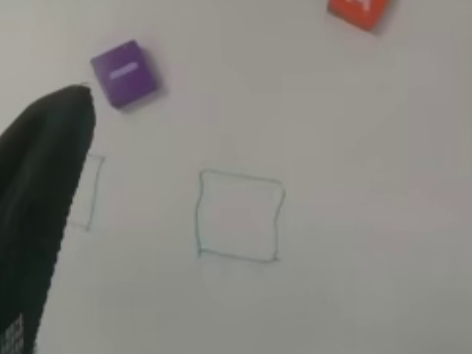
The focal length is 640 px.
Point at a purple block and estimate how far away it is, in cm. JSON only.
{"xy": [122, 73], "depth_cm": 37.1}
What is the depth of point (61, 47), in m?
0.390
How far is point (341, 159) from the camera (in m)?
0.380
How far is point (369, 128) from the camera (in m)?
0.383
